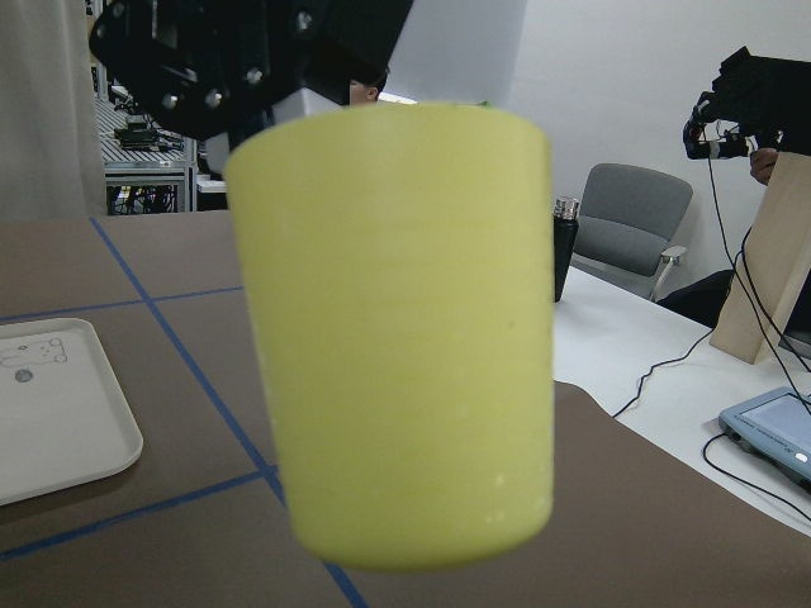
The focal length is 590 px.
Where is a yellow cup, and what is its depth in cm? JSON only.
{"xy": [393, 228], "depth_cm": 11.9}
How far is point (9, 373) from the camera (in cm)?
62.8
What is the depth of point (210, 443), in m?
0.57
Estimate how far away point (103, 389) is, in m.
0.62
